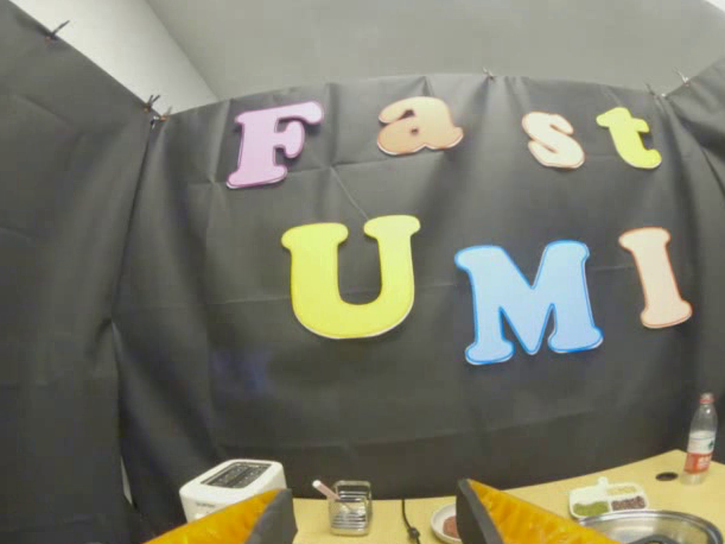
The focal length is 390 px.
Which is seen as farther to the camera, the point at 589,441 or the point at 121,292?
the point at 121,292

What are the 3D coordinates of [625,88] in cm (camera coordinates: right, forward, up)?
(107.3, 112.2, 90.5)

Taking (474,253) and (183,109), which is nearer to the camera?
(474,253)

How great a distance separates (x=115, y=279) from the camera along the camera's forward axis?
38.52 inches

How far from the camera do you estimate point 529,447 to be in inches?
31.32

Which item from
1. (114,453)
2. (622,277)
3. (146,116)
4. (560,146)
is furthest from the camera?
(146,116)

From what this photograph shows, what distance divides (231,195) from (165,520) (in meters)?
1.102

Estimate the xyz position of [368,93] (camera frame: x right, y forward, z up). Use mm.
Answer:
(15, 1194, 710)

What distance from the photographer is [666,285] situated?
859 millimetres

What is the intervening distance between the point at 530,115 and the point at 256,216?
956 mm

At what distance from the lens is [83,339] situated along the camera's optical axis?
78.1 centimetres

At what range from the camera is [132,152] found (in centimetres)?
111.1

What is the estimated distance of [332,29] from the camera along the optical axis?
6.724 feet

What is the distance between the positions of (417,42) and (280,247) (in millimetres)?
2093

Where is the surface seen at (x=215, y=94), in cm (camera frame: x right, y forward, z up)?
(-115.5, 253.0, 160.1)

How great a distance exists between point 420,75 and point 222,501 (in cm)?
149.7

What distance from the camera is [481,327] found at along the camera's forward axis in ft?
2.949

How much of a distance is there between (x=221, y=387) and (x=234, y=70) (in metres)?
2.550

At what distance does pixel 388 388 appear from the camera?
877 mm

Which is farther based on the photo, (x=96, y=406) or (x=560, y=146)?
(x=560, y=146)

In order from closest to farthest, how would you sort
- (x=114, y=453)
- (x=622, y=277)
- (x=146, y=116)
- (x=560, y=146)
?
(x=114, y=453) < (x=622, y=277) < (x=560, y=146) < (x=146, y=116)

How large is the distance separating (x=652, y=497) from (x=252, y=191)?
1.362 metres

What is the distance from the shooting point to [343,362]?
2.952ft
